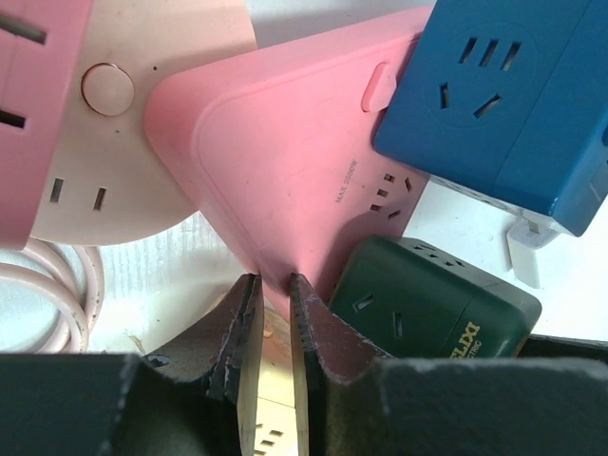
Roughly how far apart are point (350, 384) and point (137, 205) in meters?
0.103

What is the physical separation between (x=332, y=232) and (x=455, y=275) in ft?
0.142

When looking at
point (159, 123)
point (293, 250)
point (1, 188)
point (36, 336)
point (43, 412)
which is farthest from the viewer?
point (36, 336)

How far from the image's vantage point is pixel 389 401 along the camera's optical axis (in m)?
0.032

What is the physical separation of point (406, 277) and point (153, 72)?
0.335 feet

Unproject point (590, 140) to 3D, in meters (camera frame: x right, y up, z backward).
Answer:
(0.066, 0.020, -0.098)

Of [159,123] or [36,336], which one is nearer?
[159,123]

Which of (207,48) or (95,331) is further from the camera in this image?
(95,331)

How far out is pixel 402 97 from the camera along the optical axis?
129 mm

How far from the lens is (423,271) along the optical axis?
0.469 feet

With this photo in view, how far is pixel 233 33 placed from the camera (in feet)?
0.378

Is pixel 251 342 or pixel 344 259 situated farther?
pixel 344 259

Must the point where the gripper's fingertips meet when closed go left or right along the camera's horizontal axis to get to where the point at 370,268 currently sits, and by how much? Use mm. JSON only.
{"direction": "right", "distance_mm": 34}

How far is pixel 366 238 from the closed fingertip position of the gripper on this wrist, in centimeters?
3.7

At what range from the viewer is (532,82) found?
10.7 centimetres

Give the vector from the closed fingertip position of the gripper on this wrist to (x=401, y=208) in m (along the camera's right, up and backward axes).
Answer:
(0.048, 0.027, -0.014)

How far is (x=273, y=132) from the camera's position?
109 mm

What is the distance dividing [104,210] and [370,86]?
0.288 feet

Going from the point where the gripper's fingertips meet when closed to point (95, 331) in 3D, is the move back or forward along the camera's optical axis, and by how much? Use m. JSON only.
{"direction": "forward", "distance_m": 0.028}

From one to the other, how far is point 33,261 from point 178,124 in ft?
0.321

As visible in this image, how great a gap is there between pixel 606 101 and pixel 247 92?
83mm

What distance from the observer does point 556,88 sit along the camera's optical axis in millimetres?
103

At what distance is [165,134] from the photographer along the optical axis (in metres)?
0.104

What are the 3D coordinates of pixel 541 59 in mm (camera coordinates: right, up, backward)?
(59, 42, -106)

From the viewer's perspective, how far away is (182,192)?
0.129m

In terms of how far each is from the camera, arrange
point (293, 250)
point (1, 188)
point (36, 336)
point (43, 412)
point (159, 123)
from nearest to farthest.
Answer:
point (43, 412), point (1, 188), point (159, 123), point (293, 250), point (36, 336)

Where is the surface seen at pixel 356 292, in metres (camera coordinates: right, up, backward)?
(0.019, -0.023, -0.149)
